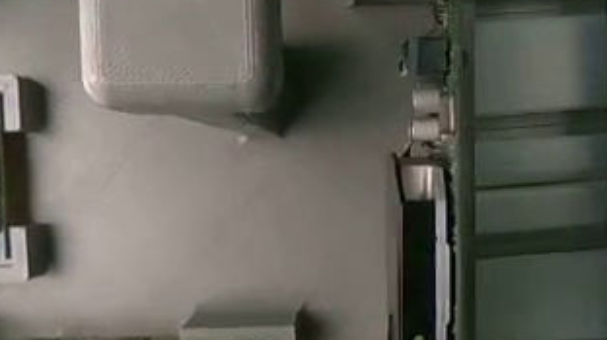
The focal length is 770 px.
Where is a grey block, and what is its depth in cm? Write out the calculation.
Location: (181, 14)
Edge pixels: (81, 22), (279, 16)
Size in the image = √((279 - 81)² + (22 - 16)²) = 198 px
Actual size ≈ 2.9 cm
Distance = focal length × actual size / size in the image = 770 × 2.9 / 198 = 11.3 cm
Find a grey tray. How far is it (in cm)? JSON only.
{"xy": [131, 265], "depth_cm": 25.4}
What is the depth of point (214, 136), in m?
0.25
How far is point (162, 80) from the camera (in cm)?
11.2
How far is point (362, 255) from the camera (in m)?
0.26
